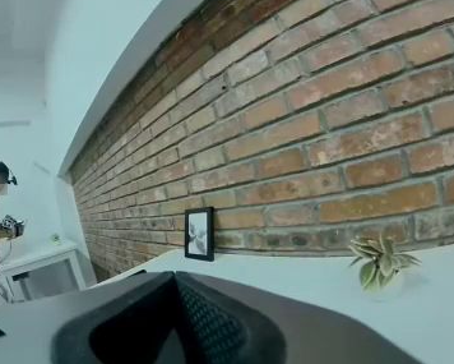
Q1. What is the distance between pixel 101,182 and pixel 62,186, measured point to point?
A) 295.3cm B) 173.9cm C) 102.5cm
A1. C) 102.5cm

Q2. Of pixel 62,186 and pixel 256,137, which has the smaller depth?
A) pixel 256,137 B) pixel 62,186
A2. A) pixel 256,137

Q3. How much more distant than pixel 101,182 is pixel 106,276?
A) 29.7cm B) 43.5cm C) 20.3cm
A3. A) 29.7cm

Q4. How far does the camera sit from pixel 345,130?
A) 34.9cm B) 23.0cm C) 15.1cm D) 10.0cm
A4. A) 34.9cm

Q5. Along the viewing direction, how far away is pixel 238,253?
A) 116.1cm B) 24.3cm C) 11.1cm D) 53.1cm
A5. D) 53.1cm

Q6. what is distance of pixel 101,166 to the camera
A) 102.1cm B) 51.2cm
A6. A) 102.1cm

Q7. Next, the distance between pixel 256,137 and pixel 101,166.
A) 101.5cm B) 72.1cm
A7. A) 101.5cm

